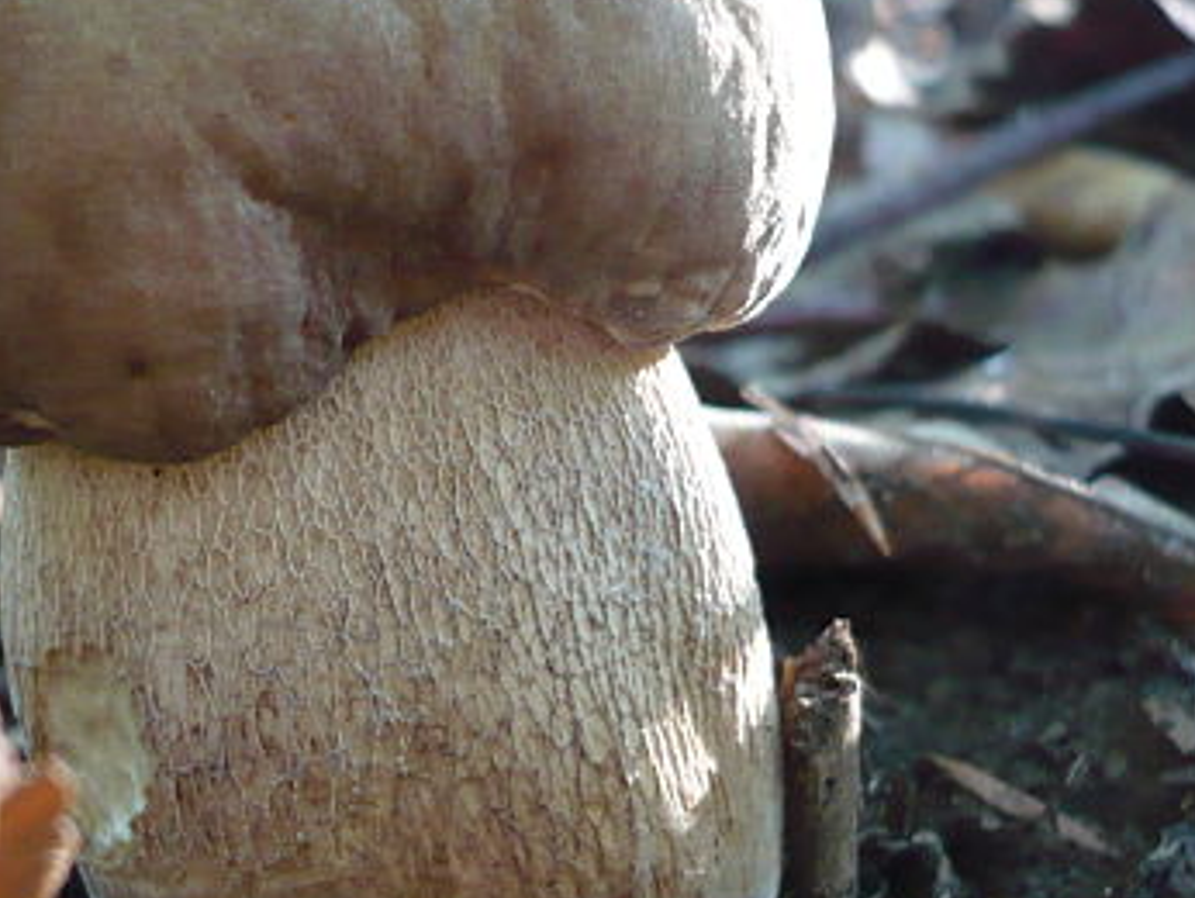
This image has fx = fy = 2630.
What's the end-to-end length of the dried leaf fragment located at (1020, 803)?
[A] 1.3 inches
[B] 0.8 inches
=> [B] 0.8 inches
